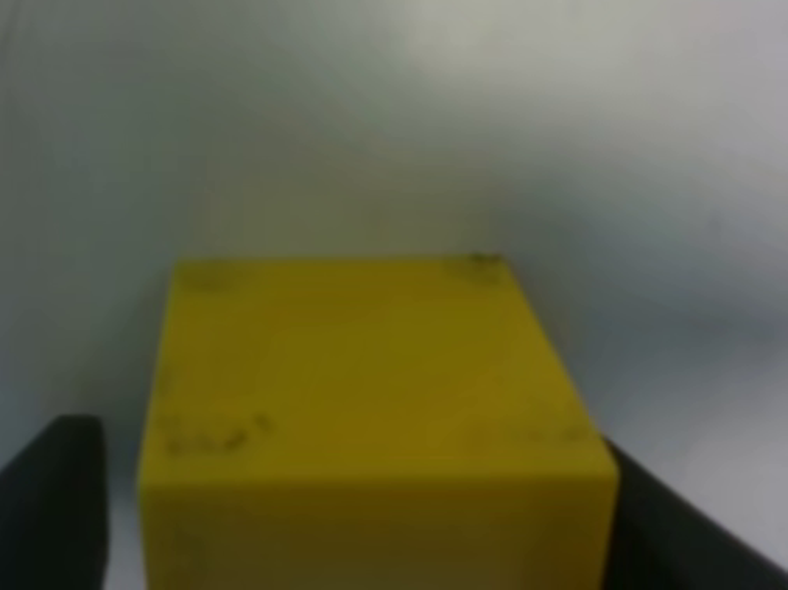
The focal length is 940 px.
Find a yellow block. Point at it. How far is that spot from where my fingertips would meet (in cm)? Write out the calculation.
Where the fingertips would meet: pixel (324, 452), depth ≈ 12.4 cm
Yellow block: pixel (371, 425), depth ≈ 8.2 cm
Ahead = object depth - fingertip depth = 8.2 - 12.4 = -4.2 cm
Right of the fingertips ≈ 0.3 cm
Down from the fingertips ≈ -1.2 cm
Total distance = sqrt(ahead^2 + right^2 + down^2) = sqrt((-4.2)^2 + 0.3^2 + (-1.2)^2) = 4.4 cm
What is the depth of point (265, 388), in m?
0.086
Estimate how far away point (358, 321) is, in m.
0.096
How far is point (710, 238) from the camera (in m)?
0.108
